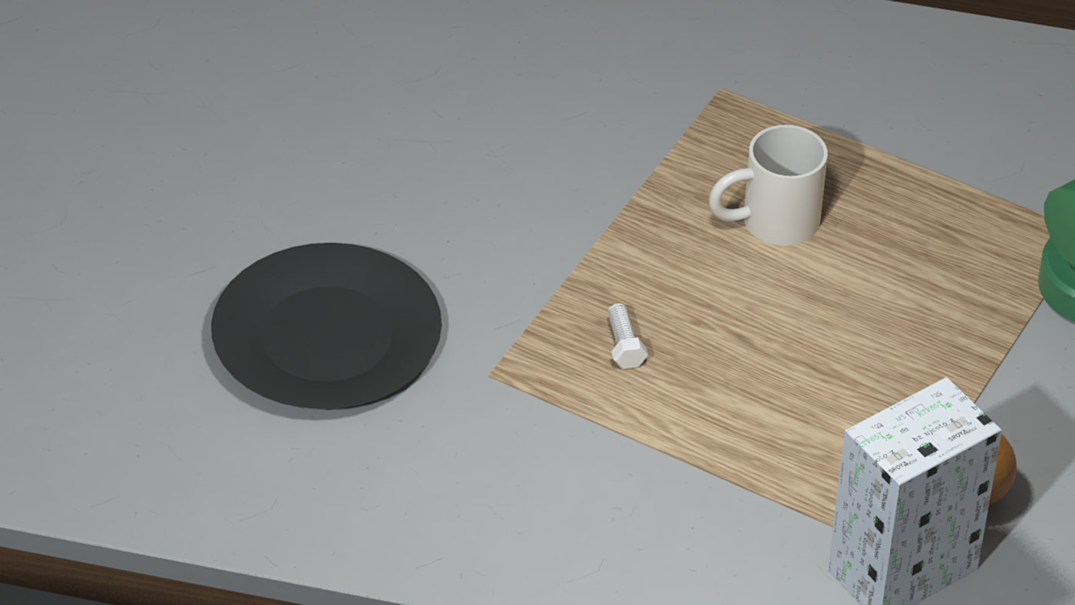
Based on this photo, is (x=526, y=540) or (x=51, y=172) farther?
(x=51, y=172)

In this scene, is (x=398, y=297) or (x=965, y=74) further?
(x=965, y=74)

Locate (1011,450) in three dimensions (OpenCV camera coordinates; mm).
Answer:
(370, 115, 2548)

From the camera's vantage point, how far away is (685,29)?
116.64 inches

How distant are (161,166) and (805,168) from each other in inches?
21.86

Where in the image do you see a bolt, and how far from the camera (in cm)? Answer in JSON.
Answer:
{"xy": [625, 339], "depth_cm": 265.5}

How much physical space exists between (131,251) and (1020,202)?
2.495 feet

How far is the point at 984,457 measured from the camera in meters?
2.421

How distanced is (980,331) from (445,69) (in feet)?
1.804

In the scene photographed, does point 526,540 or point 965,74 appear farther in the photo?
point 965,74

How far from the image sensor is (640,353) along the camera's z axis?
104.51 inches

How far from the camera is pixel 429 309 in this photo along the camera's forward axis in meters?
2.693

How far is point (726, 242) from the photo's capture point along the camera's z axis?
9.086 feet

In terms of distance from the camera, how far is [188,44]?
2.938 meters

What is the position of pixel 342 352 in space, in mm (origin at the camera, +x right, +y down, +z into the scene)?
(-159, 41, 2671)

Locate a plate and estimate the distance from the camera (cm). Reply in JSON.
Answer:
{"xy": [326, 325], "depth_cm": 269.2}

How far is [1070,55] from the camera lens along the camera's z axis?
2.946 meters

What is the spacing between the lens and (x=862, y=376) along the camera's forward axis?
2664mm

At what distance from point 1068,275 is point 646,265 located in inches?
13.78
